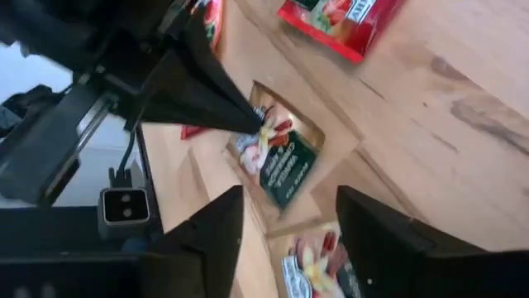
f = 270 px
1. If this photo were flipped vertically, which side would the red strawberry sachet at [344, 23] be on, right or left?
right
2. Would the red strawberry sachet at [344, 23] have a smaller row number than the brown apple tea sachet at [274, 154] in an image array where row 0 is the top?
yes
